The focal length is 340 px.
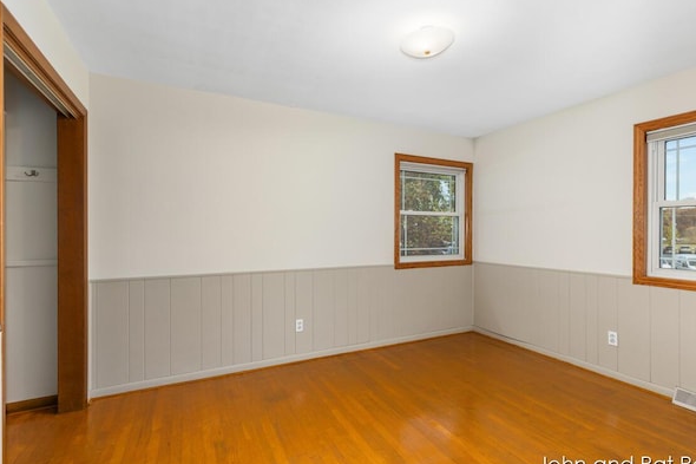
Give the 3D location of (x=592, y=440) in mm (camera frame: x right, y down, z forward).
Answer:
(1465, 1249, 2009)

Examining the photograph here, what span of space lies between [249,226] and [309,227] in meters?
0.58

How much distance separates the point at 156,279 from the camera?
2.81 metres

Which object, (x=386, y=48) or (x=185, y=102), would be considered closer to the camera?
(x=386, y=48)

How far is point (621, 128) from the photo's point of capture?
9.40ft

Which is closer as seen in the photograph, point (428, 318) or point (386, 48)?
point (386, 48)

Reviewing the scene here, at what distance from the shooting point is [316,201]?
3431 millimetres

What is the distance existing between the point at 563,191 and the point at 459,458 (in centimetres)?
266

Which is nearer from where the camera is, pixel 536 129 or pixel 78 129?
pixel 78 129

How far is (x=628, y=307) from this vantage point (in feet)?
9.18

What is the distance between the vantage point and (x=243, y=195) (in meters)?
3.11

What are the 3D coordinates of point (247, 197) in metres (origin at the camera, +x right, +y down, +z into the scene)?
(-0.90, -0.31, 3.13)

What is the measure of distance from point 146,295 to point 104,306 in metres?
0.28

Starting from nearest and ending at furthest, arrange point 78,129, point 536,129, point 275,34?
point 275,34 < point 78,129 < point 536,129

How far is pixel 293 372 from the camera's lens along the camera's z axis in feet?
10.2

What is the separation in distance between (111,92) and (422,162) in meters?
2.99

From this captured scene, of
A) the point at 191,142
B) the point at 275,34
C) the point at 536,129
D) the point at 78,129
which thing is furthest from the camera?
the point at 536,129

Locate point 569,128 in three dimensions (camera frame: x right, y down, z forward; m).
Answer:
(2.13, -1.00, 3.28)

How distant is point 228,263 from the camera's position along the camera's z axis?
3067 mm

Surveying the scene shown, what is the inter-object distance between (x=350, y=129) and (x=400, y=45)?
145 centimetres

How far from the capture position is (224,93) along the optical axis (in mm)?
3025

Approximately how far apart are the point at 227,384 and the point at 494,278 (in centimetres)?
307

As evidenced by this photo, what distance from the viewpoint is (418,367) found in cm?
318
